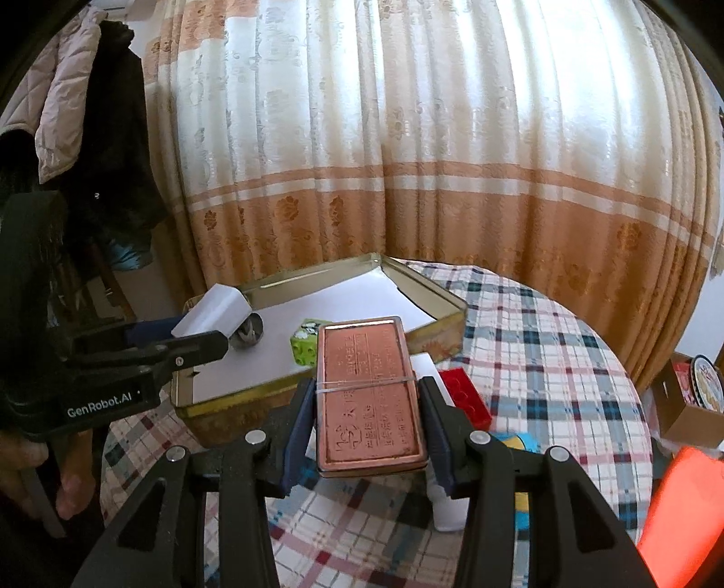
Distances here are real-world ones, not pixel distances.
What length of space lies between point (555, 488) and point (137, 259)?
3.511 ft

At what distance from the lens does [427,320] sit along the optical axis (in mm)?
326

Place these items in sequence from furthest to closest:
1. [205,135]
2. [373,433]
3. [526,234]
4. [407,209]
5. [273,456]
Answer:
[205,135], [407,209], [526,234], [373,433], [273,456]

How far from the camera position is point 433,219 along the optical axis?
0.598 meters

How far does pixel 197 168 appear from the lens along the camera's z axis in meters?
0.809

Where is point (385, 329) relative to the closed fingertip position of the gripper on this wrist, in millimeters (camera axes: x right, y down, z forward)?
(9, -28, 4)

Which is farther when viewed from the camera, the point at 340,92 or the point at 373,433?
the point at 340,92

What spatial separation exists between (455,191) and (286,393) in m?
0.531

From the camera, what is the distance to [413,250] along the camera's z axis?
2.175ft

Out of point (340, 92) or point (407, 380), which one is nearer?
point (407, 380)

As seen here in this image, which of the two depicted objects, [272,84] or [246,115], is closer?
[272,84]

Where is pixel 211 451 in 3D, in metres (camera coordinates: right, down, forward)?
(-0.049, 0.045, 0.071)

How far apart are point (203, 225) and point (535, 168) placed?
1106mm

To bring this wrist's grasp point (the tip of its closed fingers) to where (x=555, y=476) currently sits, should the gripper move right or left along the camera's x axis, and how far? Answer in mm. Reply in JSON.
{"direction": "right", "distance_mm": 52}

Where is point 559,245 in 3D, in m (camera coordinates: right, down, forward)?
(0.466, -0.157, 0.534)

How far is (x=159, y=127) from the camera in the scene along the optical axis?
2.322ft

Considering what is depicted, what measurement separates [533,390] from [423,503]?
0.147 meters

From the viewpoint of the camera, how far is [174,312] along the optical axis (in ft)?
4.224

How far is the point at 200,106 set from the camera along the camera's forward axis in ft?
2.229

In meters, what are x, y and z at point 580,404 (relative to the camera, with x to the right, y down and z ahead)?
(0.196, 0.084, 0.187)

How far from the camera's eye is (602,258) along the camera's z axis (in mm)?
490

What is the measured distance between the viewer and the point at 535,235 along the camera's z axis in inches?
20.39

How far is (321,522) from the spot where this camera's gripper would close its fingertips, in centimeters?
10.5

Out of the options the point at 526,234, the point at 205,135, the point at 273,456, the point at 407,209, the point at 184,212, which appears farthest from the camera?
the point at 184,212

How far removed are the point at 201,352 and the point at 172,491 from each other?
105 mm

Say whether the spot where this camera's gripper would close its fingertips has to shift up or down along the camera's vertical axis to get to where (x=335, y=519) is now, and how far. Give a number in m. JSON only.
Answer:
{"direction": "down", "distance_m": 0.099}

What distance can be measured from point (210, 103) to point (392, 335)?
3.576 ft
